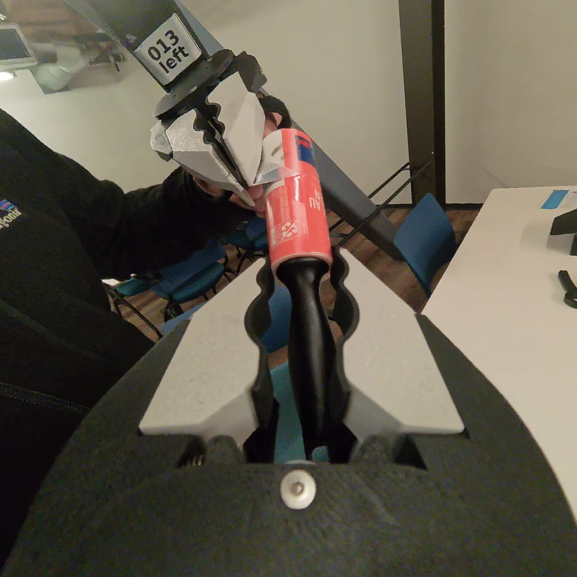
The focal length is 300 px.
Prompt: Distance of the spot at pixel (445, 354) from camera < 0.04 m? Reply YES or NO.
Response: NO.

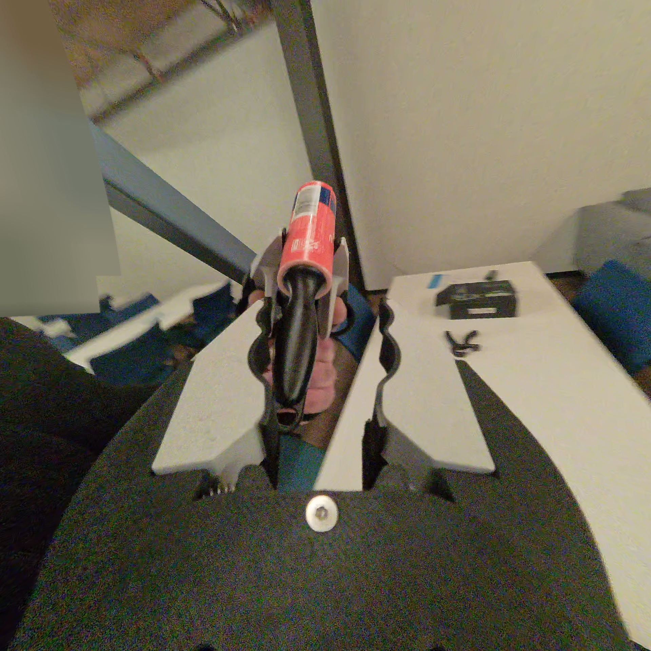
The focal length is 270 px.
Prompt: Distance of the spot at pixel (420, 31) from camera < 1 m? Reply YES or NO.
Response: NO.

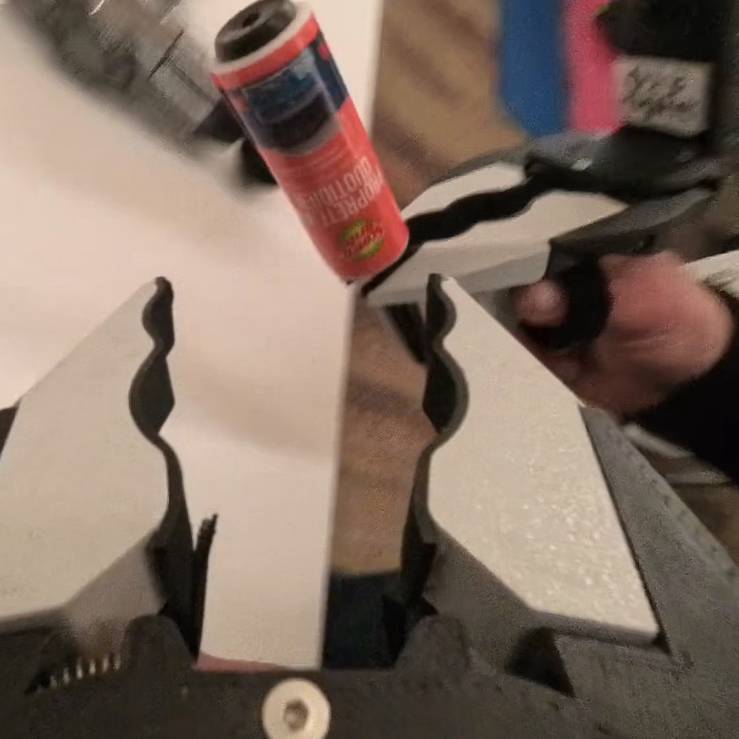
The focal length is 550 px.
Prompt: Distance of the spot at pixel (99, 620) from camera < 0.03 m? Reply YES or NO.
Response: NO.

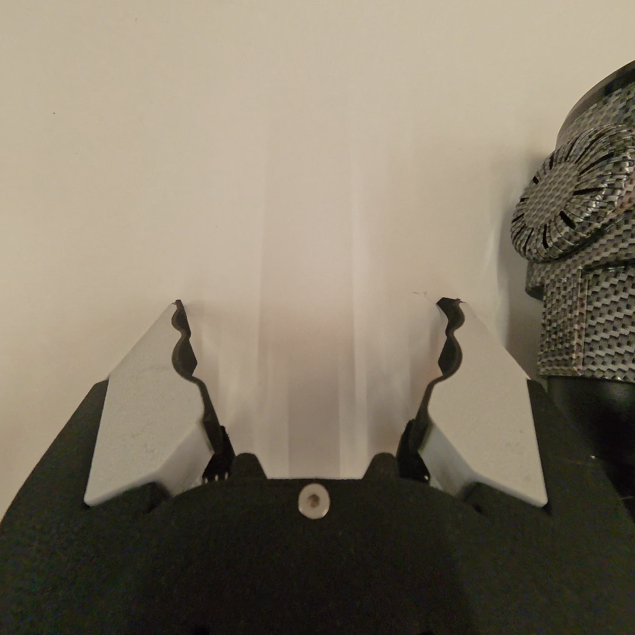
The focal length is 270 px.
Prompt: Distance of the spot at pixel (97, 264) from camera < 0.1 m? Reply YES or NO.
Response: NO.

